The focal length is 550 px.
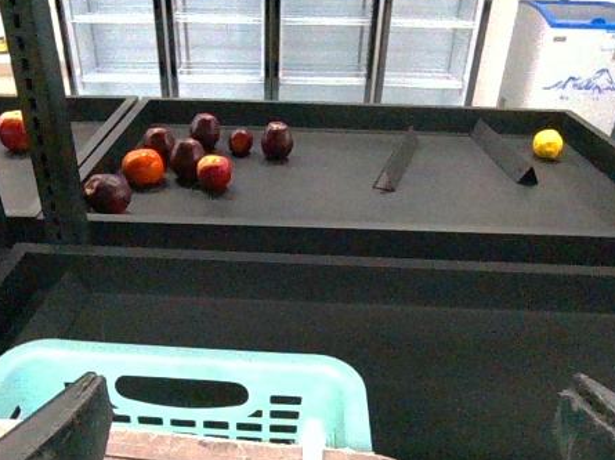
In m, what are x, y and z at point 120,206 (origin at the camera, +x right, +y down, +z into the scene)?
(-0.362, -0.045, 1.058)

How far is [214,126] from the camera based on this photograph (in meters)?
1.41

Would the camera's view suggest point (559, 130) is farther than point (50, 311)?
Yes

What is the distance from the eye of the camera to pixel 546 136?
1465 mm

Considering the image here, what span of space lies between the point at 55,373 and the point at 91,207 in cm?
68.0

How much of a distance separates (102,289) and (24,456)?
811 millimetres

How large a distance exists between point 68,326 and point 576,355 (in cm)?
70.8

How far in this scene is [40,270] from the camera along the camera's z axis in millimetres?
805

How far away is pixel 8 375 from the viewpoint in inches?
15.87

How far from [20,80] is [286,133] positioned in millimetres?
740

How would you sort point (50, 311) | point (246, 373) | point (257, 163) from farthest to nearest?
1. point (257, 163)
2. point (50, 311)
3. point (246, 373)

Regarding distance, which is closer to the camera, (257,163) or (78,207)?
(78,207)

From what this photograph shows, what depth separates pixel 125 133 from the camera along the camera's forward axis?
53.80 inches

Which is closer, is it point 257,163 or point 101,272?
point 101,272

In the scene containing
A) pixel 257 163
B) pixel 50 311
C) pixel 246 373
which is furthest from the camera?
pixel 257 163

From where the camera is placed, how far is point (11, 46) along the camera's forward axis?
2.228 ft

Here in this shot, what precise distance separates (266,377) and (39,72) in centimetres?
51.1

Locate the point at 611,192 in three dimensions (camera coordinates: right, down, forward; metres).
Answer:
(0.690, -0.083, 1.293)

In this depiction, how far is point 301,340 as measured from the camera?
0.75 metres

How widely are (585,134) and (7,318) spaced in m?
1.43

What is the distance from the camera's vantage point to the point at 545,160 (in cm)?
147.3

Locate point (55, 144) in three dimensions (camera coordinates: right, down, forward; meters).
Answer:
(-0.343, -0.117, 0.744)

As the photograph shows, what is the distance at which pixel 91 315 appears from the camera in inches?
31.02
